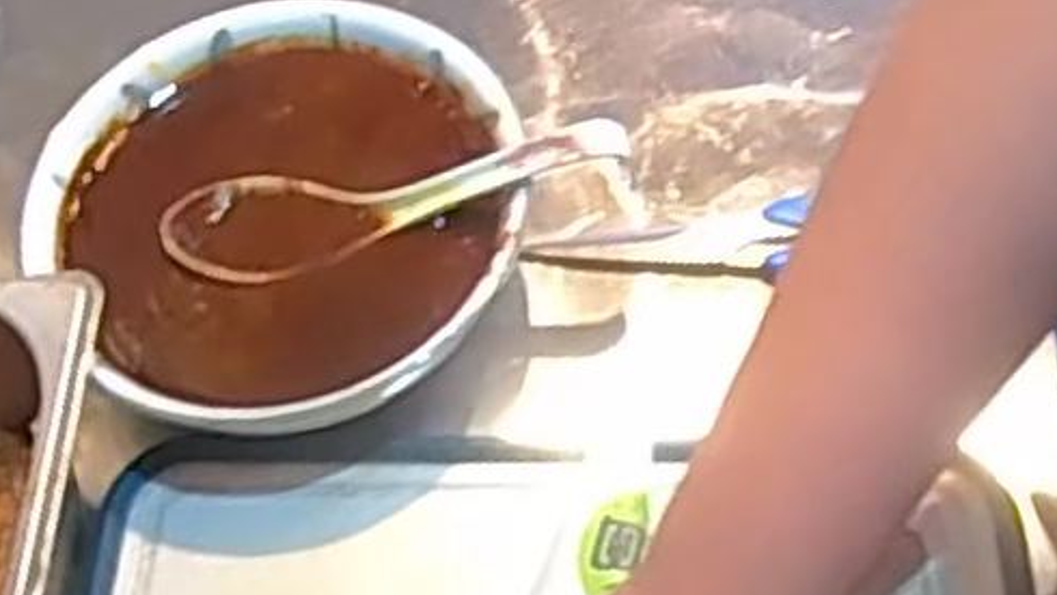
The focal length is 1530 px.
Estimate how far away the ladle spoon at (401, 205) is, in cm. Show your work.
Edge pixels: (159, 235), (629, 158)
Physical size across the view ~ 16.9 cm
Size in pixels = sqrt((629 - 159)**2 + (235 - 158)**2) = 476 px
Distance from the camera = focal length * physical size / size in pixels = 1530 * 16.9 / 476 = 54.3 cm
